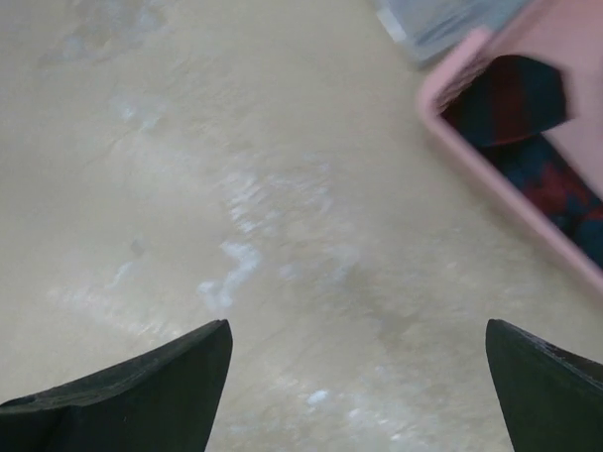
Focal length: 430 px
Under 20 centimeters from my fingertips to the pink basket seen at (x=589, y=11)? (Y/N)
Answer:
N
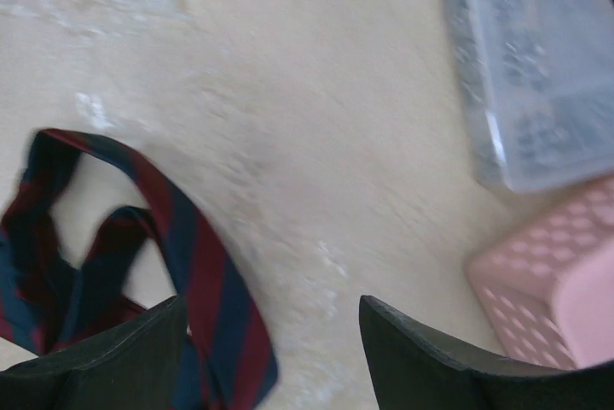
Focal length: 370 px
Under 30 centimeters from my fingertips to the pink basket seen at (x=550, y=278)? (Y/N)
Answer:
Y
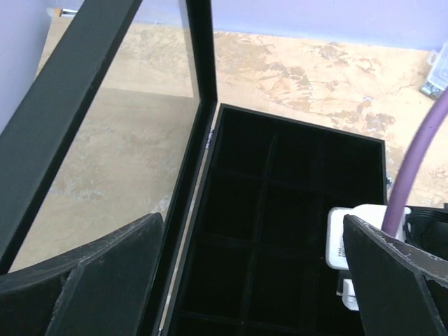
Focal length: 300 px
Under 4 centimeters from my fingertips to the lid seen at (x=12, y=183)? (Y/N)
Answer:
N
